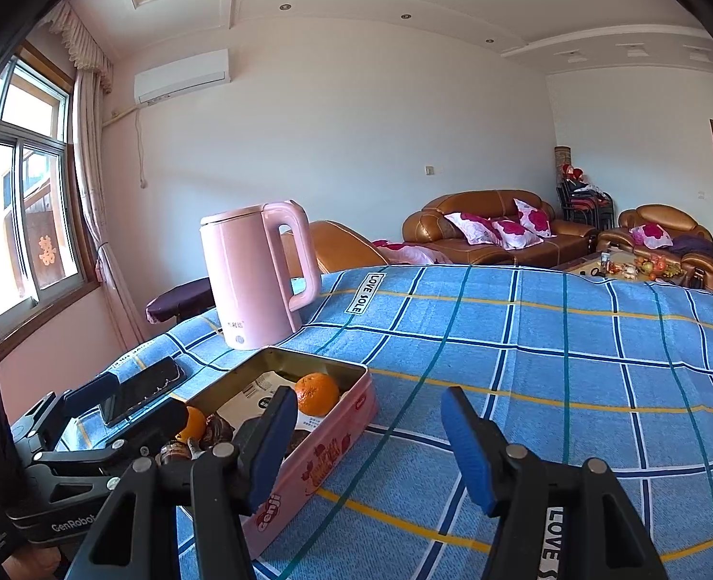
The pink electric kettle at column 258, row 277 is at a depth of 42.5 cm.
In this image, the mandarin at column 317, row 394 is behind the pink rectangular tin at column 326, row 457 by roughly 6.1 cm.
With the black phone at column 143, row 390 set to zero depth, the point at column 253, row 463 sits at -26.1 cm.
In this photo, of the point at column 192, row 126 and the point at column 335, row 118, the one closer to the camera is the point at column 192, row 126.
